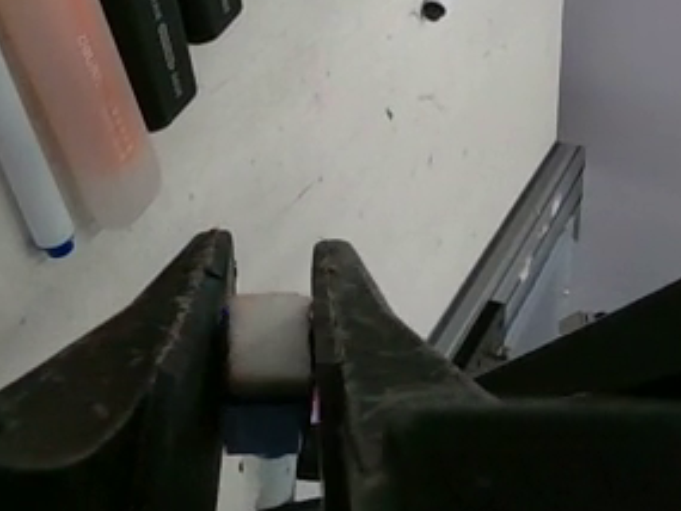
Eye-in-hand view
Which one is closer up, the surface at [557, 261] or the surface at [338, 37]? the surface at [338, 37]
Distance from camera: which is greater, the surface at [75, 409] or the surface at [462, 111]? the surface at [462, 111]
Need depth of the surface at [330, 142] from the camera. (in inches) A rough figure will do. 14 inches
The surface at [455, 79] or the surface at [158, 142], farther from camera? the surface at [455, 79]
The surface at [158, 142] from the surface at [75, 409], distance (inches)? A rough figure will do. 7 inches
